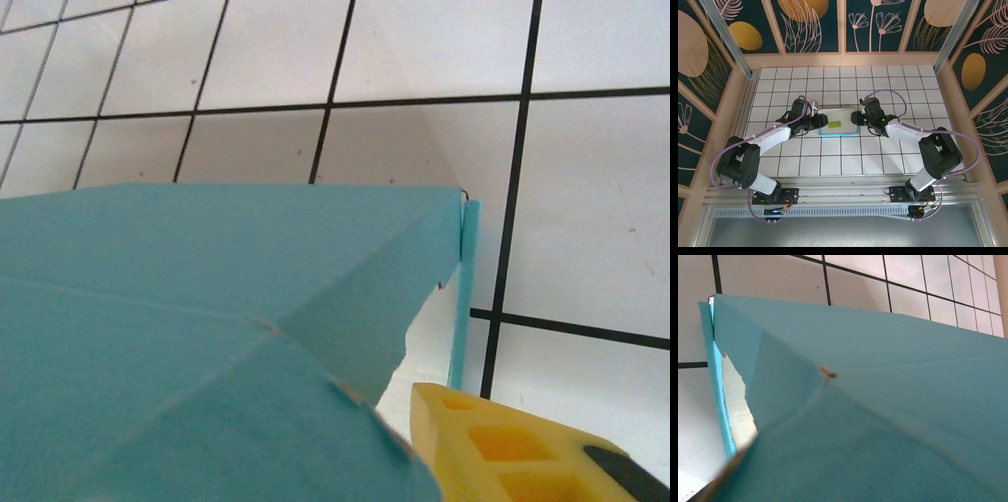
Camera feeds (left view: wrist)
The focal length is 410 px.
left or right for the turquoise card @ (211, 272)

My answer: left.

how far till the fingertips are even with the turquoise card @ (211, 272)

Roughly 0.8 centimeters ahead of the tips.

